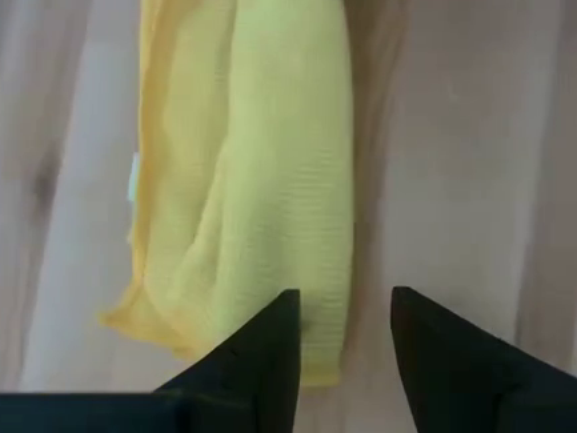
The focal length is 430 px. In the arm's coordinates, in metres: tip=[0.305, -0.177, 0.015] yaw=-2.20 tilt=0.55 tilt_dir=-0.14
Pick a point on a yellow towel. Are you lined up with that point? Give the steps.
Yellow towel: at (241, 233)
Going straight down, the gripper lands at: (361, 303)
Error right in the image ≈ -0.020 m
Error up in the image ≈ 0.017 m
Image right, in the arm's axes = (cos(yaw), sin(yaw)) = (cos(-2.20), sin(-2.20)) = (-0.589, -0.808)
Image up, in the arm's axes = (-sin(yaw), cos(yaw)) = (0.808, -0.589)
Move = error right * image right + error up * image up = -0.020 * (-0.589, -0.808) + 0.017 * (0.808, -0.589) = (0.026, 0.006) m
New position = tip + move = (0.305, -0.177) + (0.026, 0.006) = (0.331, -0.171) m
Length of the move = sqrt(0.026^2 + 0.006^2) = 0.027 m
Lined up (within 0.02 m)? 0.027 >= 0.02, so no
